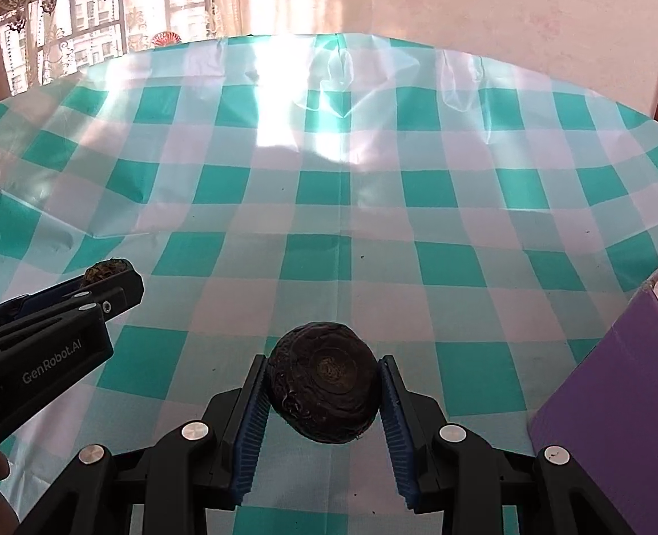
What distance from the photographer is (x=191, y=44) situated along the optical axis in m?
0.37

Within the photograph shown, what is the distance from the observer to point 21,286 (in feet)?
0.81

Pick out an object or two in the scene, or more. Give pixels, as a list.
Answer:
- purple box (630, 414)

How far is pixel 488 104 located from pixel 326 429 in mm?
423

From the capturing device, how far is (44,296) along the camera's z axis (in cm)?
13.9

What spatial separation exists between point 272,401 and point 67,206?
33.1 cm

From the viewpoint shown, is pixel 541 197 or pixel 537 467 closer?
pixel 537 467

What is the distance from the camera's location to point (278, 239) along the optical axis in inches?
12.24

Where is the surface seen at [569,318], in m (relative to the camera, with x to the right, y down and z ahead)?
(0.201, 0.041, 0.241)

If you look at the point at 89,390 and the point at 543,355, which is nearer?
the point at 89,390

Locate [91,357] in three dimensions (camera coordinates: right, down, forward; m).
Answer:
(-0.075, 0.028, 0.090)

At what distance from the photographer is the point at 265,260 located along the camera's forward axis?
0.955ft

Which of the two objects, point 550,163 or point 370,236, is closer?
point 370,236

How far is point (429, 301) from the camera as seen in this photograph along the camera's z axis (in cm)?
25.7

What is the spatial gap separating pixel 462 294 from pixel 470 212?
0.12 metres

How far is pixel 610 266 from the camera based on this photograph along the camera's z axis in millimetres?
284

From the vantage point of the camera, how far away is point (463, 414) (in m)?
0.18

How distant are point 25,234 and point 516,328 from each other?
1.478ft
